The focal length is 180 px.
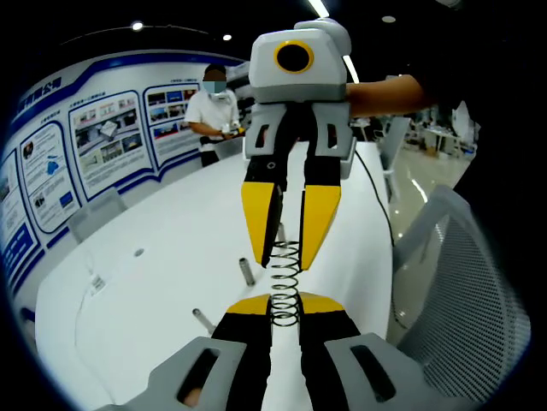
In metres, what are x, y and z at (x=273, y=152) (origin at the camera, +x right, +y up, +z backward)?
(-0.003, 0.038, -0.117)

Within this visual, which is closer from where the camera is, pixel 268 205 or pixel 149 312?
pixel 268 205

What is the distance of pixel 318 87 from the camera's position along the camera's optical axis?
0.113 meters

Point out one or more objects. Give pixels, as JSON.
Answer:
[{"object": "spring", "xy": [285, 286]}]

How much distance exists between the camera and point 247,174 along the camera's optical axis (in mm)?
112

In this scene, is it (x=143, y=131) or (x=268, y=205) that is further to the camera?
(x=143, y=131)

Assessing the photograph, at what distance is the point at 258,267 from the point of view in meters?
0.332

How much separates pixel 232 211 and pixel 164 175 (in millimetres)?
2040

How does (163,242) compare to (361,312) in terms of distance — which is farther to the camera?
(163,242)

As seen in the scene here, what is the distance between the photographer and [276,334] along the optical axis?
8.17 inches

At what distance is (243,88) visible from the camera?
9.341 ft

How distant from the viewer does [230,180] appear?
0.852 metres

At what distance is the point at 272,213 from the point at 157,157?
2.432 metres

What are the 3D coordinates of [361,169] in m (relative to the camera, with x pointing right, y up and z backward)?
(0.382, 0.187, -0.757)

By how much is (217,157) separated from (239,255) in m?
1.354

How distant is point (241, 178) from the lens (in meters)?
0.849

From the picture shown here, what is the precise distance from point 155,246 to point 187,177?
2.564 feet

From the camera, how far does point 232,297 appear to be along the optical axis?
27.3 centimetres
